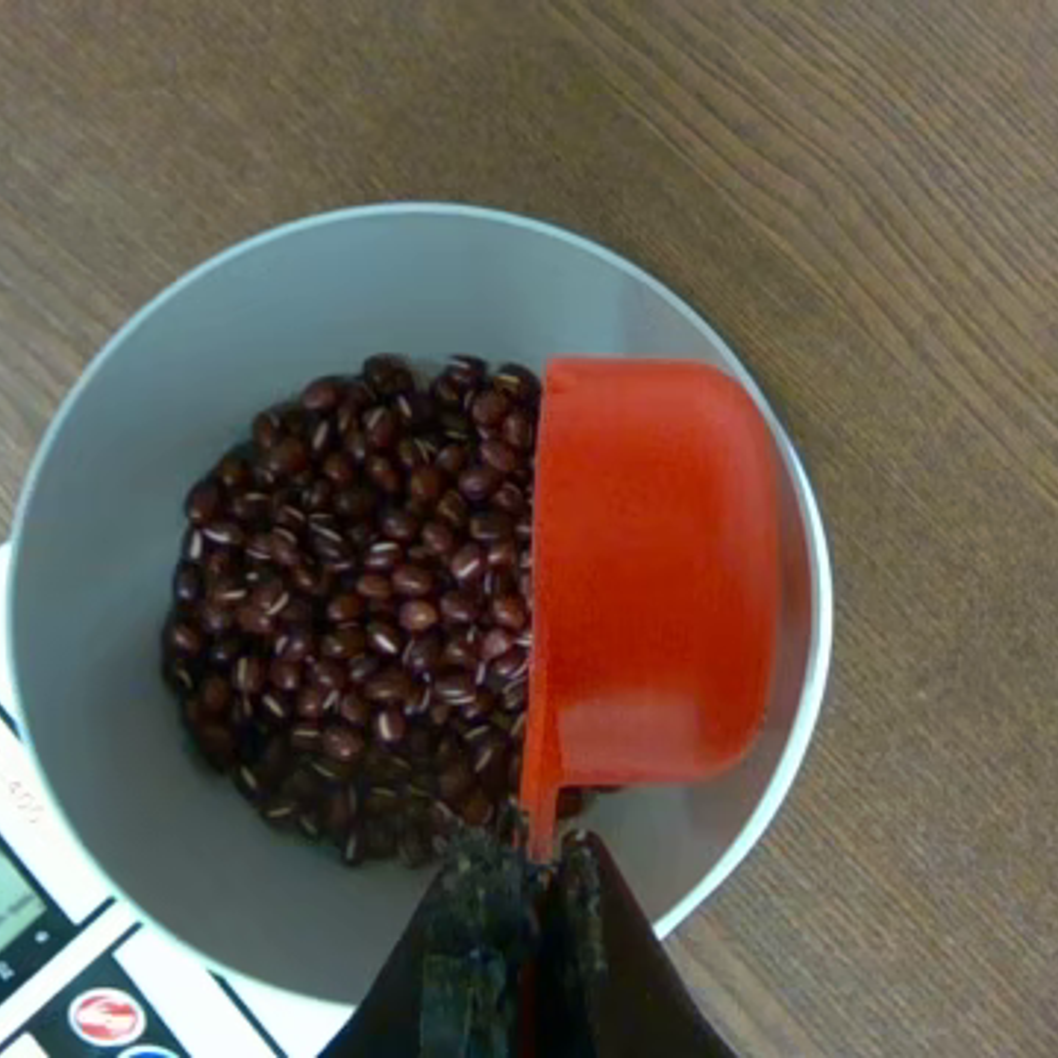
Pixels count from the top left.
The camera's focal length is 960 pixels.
Ignore everything else; how wide is the scoop? Answer in cm. Answer in JSON. Answer: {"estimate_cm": 2.7}
I'm wondering how far the white bowl located at <418, 280> is from the scoop located at <653, 468>. Answer in cm. Answer in JSON. Answer: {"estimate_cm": 7.5}
How do the white bowl and the scoop compare, which is closer to the camera? Answer in JSON. Answer: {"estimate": "scoop"}
